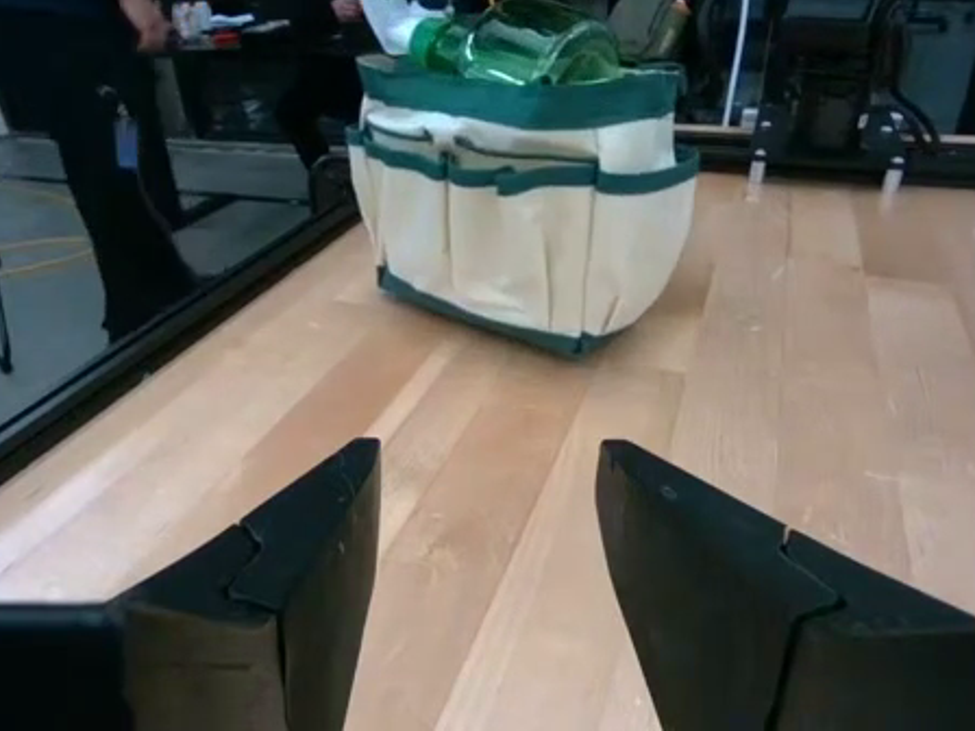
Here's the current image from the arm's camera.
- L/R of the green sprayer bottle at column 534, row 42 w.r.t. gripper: right
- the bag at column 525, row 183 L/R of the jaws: right
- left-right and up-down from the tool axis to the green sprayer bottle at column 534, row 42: 4.6 cm to the right and 7.9 cm up
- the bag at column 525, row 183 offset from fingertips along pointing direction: 25.8 cm
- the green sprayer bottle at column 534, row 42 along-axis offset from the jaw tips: 29.5 cm
